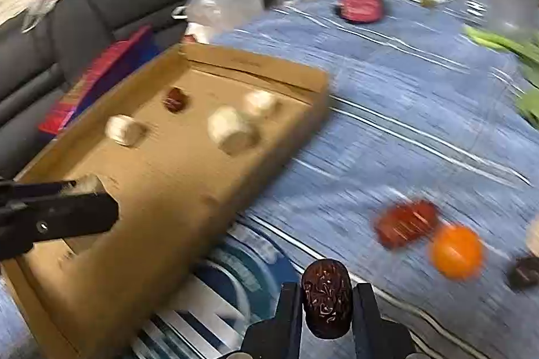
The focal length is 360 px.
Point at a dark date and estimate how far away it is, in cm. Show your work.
Pixel: (325, 280)
Edge pixels: (323, 259), (331, 338)
Size in pixels = √((331 − 323)² + (338 − 259)²) = 79 px
Physical size ≈ 2.7 cm
Depth = focal length × physical size / size in pixels = 360 × 2.7 / 79 = 12.3 cm
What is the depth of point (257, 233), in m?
0.245
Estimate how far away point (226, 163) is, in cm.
28.6
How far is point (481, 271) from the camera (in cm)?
21.0
